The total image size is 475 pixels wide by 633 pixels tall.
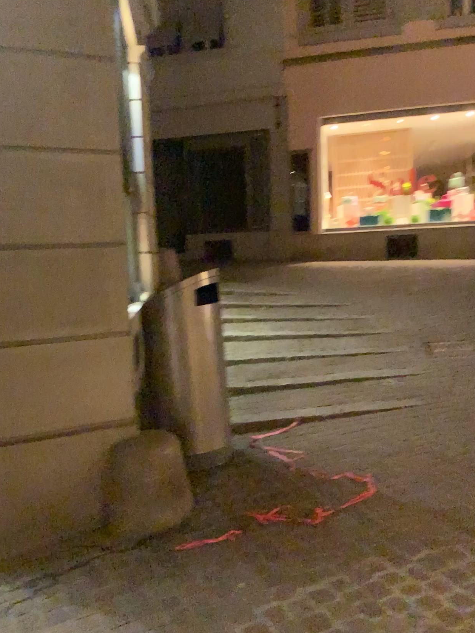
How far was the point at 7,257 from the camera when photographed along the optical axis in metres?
2.97

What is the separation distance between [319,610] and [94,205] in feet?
7.00

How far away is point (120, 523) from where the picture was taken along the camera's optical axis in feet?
10.3

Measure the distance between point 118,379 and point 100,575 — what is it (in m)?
0.97

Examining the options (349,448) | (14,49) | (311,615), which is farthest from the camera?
(349,448)

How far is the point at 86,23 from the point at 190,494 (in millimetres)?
2507

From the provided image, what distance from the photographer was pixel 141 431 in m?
3.40

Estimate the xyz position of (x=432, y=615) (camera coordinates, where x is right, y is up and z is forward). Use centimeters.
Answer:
(72, -110, 228)

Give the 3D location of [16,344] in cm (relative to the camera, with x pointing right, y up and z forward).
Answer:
(-109, -14, 302)

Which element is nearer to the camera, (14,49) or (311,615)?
(311,615)

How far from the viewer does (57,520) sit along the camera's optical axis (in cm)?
316

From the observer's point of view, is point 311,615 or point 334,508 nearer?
point 311,615

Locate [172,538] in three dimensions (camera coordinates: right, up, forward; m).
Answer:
(-0.32, -1.08, 3.01)

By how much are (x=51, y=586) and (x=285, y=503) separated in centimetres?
120

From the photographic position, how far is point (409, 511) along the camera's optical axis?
302 centimetres

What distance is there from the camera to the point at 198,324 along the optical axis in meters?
3.57

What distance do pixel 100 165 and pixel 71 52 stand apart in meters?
0.56

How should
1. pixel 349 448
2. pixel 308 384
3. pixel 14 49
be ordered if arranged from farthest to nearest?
pixel 308 384 → pixel 349 448 → pixel 14 49

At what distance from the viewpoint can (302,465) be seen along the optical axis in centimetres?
361

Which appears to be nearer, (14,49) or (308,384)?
(14,49)

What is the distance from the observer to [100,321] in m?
3.20

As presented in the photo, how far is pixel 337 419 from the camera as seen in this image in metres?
4.25

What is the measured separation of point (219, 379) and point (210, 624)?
1.60 meters
